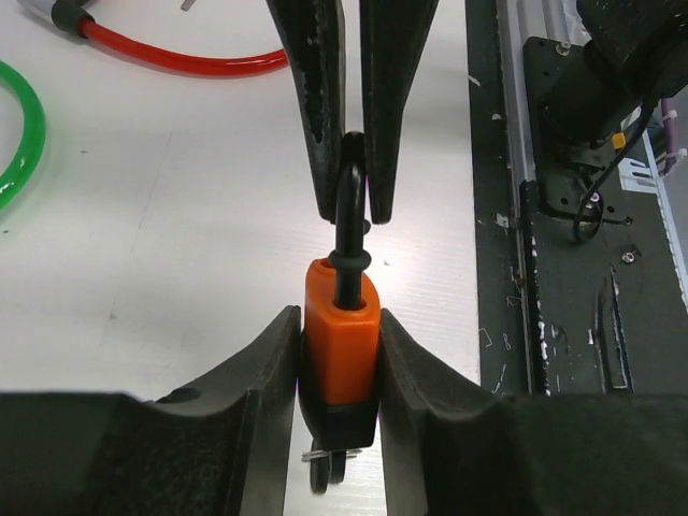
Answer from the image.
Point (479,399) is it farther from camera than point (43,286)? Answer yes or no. no
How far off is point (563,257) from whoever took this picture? 318 mm
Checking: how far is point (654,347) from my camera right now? 295 mm
